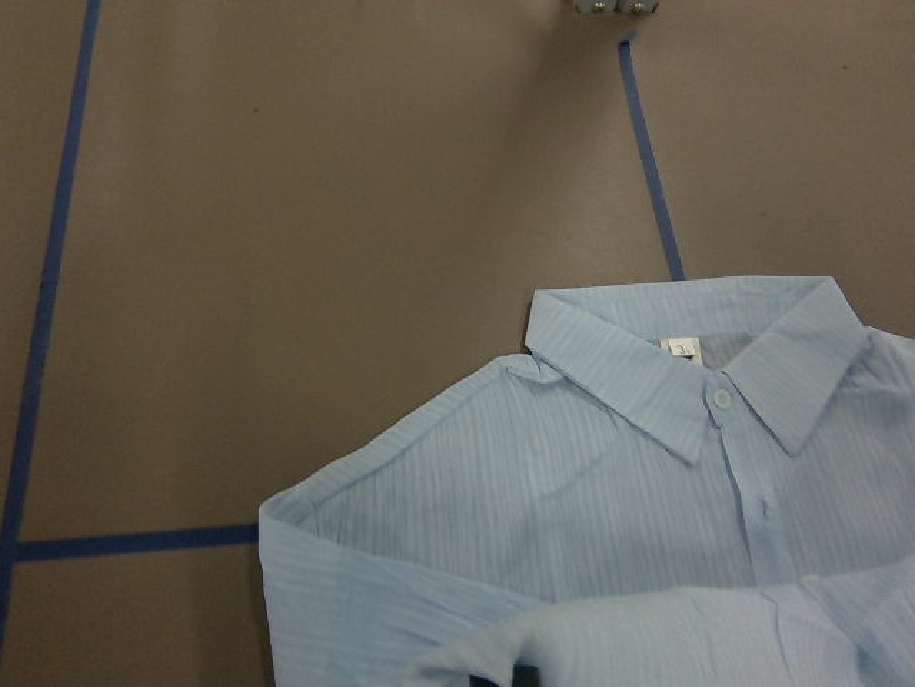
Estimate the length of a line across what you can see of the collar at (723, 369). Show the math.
True span ≈ 18.9 cm
Edge pixels: (571, 380), (852, 360)
Span in the image = √((852 − 571)² + (380 − 360)²) = 282 px
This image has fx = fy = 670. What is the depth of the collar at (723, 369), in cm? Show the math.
Depth = focal length × true span ÷ span in the image = 670 × 18.9 ÷ 282 = 44.9 cm
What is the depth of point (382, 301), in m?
0.426
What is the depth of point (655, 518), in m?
0.381
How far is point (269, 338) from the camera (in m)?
0.409
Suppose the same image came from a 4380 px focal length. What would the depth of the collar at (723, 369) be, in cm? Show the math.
Depth = focal length × true span ÷ span in the image = 4380 × 18.9 ÷ 282 = 293.6 cm
